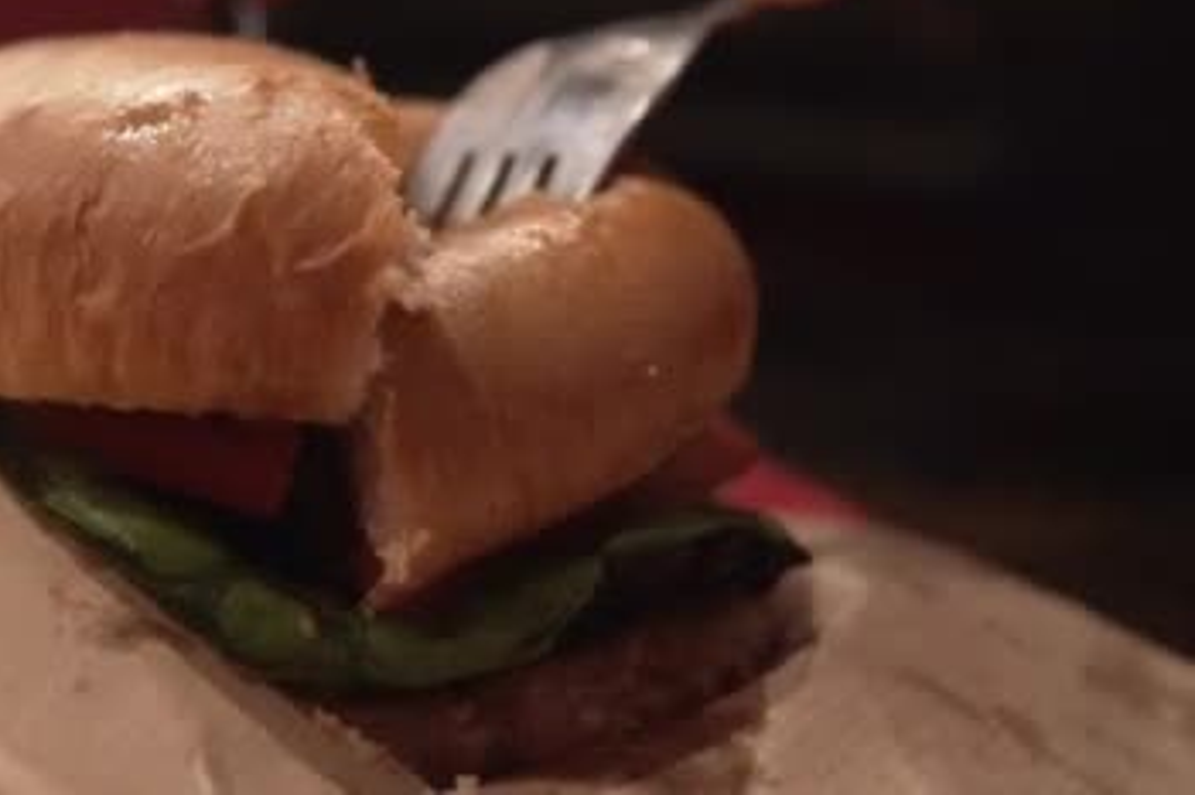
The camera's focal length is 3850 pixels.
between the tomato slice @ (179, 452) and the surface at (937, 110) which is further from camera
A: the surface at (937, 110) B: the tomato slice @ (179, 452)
A

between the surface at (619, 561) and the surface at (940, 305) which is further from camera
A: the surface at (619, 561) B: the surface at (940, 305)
B

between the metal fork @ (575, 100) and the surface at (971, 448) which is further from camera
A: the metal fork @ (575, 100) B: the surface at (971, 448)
B

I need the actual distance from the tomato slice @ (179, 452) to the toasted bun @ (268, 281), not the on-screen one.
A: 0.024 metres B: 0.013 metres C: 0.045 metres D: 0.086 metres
A

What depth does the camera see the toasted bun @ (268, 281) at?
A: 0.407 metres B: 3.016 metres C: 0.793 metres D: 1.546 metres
A

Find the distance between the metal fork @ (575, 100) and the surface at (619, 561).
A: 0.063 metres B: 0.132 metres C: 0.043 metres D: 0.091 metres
A

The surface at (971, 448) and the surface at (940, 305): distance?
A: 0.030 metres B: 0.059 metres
A

